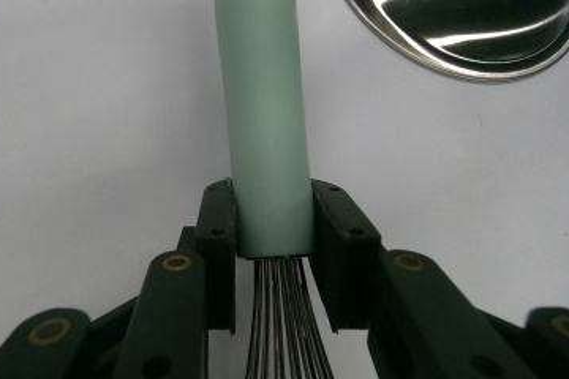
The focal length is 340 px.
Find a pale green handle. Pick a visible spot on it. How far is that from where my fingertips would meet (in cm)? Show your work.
Where the fingertips would meet: at (264, 212), depth ≈ 11.4 cm
Pale green handle: at (256, 26), depth ≈ 8.5 cm
Forward = object depth − fingertip depth = 8.5 − 11.4 = -2.9 cm
Right of the fingertips ≈ -0.4 cm
Down from the fingertips ≈ -4.8 cm
Total distance = √(forward² + right² + down²) = √((-2.9)² + (-0.4)² + (-4.8)²) = 5.6 cm
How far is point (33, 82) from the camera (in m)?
0.135
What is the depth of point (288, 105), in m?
0.087
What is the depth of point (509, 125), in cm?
16.2
